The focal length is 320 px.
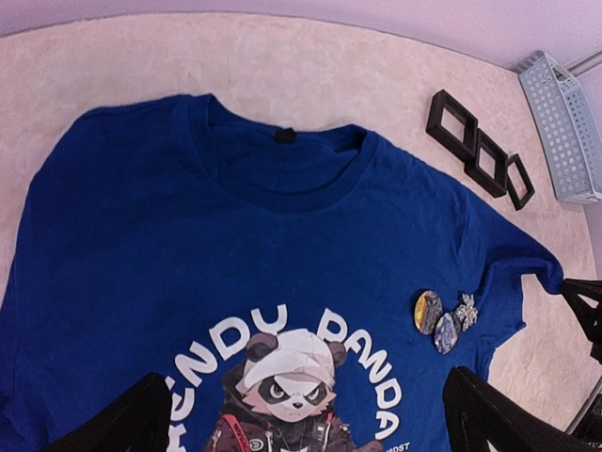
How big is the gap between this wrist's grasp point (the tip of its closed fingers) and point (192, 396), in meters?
0.158

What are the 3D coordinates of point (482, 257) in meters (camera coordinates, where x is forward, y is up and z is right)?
(0.350, -0.041, 0.217)

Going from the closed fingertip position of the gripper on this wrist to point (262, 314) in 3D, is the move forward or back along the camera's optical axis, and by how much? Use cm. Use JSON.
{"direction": "forward", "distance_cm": 15.0}

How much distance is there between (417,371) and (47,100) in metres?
0.420

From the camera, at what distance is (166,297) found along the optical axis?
0.218 meters

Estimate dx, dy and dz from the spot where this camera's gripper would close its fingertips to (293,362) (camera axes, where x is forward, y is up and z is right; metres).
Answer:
(0.152, -0.057, -0.006)

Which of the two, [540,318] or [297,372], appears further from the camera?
[540,318]

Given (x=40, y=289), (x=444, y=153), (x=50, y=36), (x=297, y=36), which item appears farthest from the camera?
(x=444, y=153)

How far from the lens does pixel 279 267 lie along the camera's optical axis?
10.05 inches

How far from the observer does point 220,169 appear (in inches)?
9.75

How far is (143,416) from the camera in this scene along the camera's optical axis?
76mm

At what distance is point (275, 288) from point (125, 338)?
11.9cm

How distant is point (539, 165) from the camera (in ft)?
1.553

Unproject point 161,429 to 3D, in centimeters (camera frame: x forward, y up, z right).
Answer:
(8.5, -6.6, -4.4)

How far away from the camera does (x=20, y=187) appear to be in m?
0.191

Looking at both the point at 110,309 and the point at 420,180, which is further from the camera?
the point at 420,180

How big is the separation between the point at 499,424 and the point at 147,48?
345 millimetres

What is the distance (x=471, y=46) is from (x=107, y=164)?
0.564 m

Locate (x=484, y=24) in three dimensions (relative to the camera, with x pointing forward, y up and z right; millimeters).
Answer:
(393, 310, 290)

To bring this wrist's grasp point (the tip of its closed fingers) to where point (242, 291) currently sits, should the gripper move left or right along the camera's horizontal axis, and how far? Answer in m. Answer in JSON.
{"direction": "left", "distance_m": 0.043}

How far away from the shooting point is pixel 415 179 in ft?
1.072

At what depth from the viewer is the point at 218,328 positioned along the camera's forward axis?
22.8cm

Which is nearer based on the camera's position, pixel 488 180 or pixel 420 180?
pixel 420 180

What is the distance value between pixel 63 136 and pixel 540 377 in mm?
653

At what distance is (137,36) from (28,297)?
0.246 metres

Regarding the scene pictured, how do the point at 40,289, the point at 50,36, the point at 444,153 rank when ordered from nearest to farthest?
1. the point at 40,289
2. the point at 50,36
3. the point at 444,153

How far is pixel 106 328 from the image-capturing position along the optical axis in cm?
19.6
